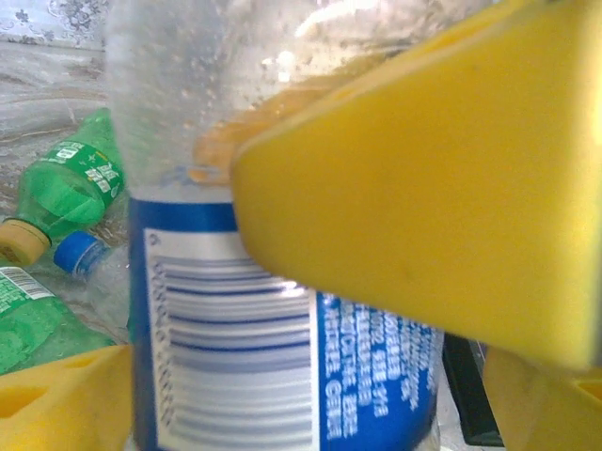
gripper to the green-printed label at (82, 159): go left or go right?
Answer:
Left.
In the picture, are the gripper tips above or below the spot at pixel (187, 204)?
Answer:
Below.
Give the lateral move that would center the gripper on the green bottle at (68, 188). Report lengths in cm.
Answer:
Left by 18 centimetres.
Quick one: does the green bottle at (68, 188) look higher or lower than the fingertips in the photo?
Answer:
Higher.
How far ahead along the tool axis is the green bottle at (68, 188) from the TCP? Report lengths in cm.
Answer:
18 centimetres.
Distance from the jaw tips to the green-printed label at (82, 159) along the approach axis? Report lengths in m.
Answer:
0.20 metres.
